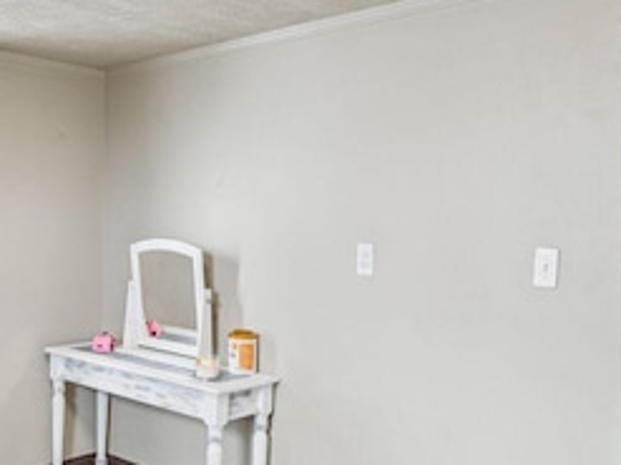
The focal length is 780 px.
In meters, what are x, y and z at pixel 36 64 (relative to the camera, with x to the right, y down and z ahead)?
(-1.39, -0.86, 3.78)

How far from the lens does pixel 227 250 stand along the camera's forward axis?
3.60m

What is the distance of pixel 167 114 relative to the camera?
3.85 meters

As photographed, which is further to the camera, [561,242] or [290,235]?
[290,235]

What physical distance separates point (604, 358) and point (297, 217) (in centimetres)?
131

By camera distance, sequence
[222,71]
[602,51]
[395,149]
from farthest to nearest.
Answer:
[222,71], [395,149], [602,51]

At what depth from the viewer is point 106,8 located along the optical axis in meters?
2.91

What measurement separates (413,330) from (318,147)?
2.79ft

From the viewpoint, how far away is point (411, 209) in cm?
300

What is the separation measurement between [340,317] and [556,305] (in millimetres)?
869

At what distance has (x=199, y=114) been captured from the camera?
12.1 ft

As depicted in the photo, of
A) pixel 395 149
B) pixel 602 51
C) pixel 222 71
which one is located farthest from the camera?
pixel 222 71

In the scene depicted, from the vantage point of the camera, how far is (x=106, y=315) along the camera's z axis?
164 inches

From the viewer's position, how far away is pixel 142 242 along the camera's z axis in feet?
12.5

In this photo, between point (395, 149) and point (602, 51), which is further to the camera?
point (395, 149)

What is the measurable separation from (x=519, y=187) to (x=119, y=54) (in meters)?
2.03

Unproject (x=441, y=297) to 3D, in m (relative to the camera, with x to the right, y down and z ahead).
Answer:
(0.46, 0.24, 2.93)

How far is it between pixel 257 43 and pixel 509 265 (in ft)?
4.83

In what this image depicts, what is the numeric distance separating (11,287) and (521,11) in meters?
2.60

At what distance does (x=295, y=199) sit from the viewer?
3.35m

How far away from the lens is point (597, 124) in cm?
258

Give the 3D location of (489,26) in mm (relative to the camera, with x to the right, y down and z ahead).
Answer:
(596, -712, 2806)

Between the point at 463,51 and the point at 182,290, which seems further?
the point at 182,290
